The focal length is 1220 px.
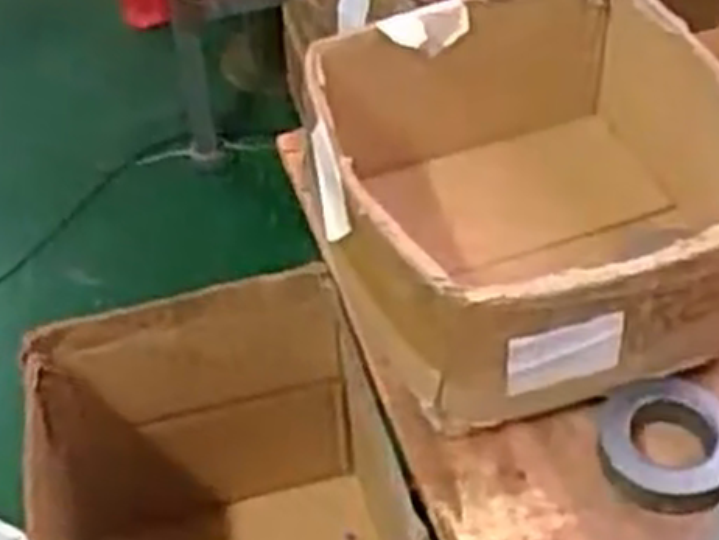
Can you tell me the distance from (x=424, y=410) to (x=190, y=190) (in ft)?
3.855

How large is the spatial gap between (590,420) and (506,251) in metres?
0.199

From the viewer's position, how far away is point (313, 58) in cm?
102.2

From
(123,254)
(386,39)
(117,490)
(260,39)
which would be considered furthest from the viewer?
(260,39)

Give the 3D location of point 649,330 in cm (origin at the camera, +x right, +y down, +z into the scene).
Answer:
(21.9, 4.5, 93.0)

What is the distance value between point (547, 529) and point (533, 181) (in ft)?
1.169

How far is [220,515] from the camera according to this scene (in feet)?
4.075

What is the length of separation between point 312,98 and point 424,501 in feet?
1.082

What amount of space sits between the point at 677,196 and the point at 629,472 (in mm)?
279

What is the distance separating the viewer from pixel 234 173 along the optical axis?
6.819ft

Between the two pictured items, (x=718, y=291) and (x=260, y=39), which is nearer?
(x=718, y=291)

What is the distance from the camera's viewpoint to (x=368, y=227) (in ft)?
2.994

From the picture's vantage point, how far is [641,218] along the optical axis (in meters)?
1.094

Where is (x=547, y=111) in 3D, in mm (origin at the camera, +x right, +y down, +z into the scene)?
(177, -150, 1147)

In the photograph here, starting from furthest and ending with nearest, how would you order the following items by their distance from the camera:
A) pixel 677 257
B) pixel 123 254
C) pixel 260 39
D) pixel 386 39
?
1. pixel 260 39
2. pixel 123 254
3. pixel 386 39
4. pixel 677 257

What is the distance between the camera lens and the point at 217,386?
3.695ft

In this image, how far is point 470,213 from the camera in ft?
3.700

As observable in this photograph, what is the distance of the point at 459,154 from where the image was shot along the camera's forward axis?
1170 millimetres

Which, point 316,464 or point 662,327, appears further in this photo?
point 316,464

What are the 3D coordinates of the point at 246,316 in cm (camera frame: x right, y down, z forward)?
(-10.1, 4.2, 109.6)

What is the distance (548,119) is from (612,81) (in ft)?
0.232

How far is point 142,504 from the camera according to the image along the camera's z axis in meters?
1.246

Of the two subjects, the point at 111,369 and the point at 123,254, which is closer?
the point at 111,369
